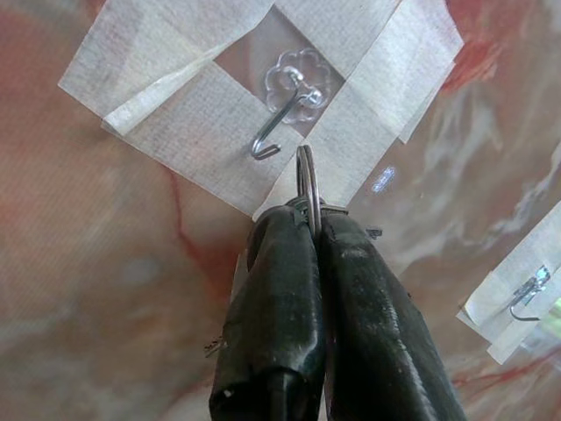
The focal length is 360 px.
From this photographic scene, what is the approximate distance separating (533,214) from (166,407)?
0.208 metres

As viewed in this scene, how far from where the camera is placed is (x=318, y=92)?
11.1 cm

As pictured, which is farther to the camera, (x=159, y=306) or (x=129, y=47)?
(x=159, y=306)

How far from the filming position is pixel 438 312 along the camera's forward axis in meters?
0.197

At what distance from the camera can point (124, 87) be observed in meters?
0.090

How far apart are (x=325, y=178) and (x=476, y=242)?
0.105 meters

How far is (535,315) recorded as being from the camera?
237mm

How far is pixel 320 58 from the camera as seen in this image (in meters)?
0.107

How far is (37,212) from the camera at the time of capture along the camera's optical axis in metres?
0.094

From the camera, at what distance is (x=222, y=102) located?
0.332 feet

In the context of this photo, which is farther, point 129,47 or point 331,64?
point 331,64

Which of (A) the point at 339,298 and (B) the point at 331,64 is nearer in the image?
(A) the point at 339,298

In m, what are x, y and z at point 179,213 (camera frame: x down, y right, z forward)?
(0.003, -0.031, 0.110)

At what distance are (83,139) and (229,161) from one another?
4.0cm

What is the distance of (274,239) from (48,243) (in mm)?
66

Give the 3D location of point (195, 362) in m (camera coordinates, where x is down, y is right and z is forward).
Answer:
(0.066, -0.034, 0.144)

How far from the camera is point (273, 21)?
0.097 metres

